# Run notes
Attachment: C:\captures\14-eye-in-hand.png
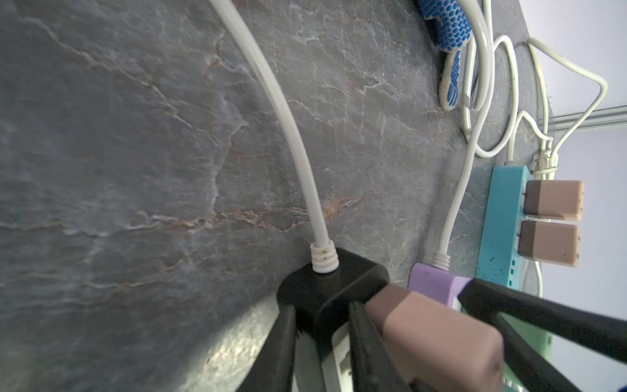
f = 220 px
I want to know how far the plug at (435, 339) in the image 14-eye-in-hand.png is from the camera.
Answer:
~7.7 cm
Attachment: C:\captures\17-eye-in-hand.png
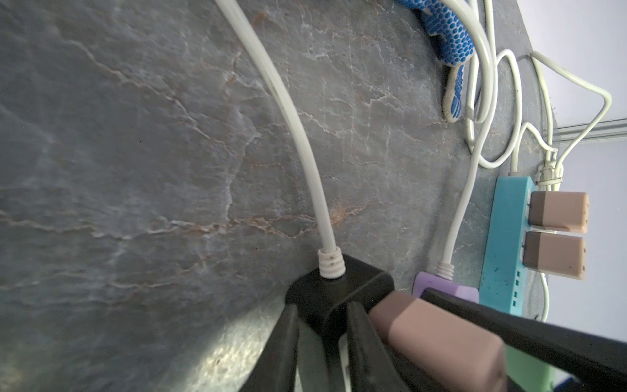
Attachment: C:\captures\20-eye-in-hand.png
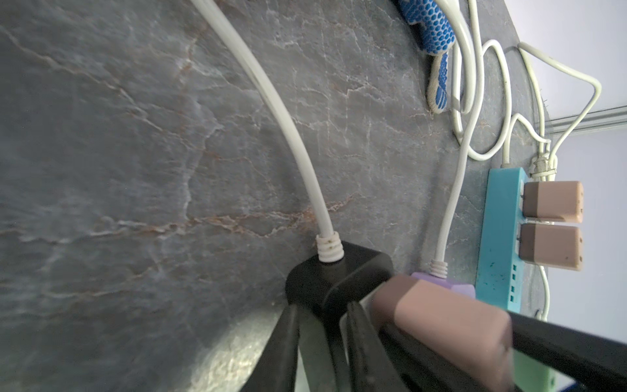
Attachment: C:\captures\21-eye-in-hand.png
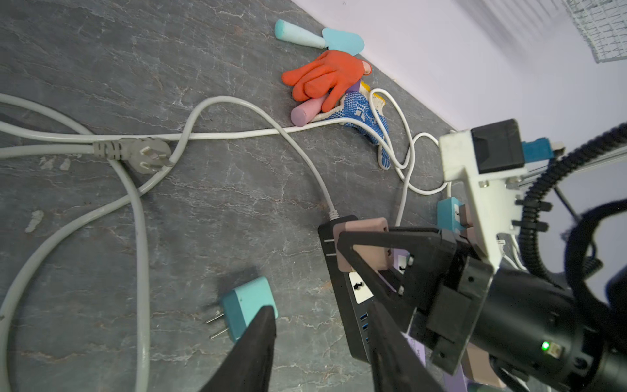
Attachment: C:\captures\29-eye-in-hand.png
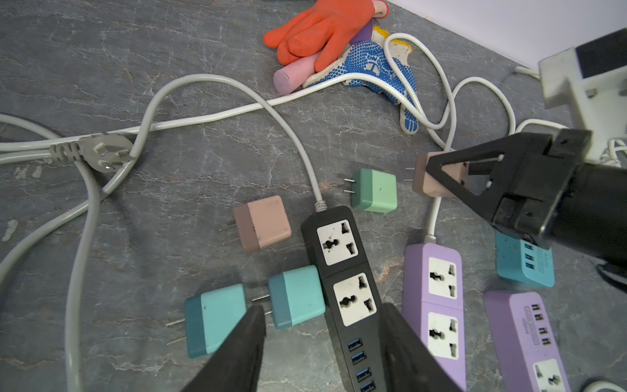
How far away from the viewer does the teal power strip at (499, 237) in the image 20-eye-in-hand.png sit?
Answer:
~25.4 cm
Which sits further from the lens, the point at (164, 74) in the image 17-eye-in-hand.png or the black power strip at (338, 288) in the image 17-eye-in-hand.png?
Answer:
The black power strip at (338, 288) in the image 17-eye-in-hand.png
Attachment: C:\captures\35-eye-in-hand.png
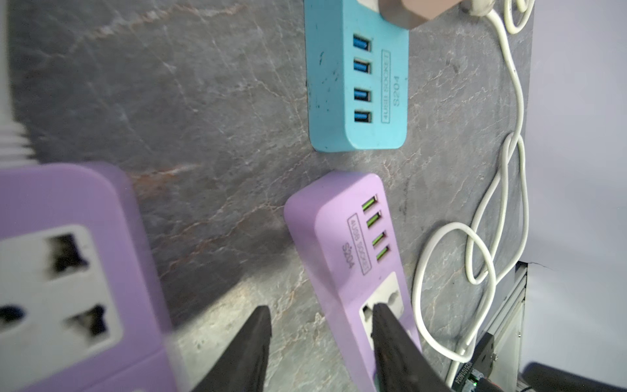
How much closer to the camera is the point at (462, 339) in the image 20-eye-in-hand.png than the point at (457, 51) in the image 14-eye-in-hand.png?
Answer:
12.3 cm
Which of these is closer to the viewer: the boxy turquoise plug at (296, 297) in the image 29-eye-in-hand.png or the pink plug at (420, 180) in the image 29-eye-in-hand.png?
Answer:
The boxy turquoise plug
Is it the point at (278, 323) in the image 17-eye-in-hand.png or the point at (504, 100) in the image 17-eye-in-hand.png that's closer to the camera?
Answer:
The point at (278, 323) in the image 17-eye-in-hand.png
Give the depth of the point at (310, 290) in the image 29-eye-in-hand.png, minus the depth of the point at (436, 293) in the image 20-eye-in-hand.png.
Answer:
10.5 cm
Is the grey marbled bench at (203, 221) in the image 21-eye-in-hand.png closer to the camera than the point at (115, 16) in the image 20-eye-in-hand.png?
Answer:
No
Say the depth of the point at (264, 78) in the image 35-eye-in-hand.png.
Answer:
~10.9 cm
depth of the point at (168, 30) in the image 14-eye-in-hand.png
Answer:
~8.0 cm
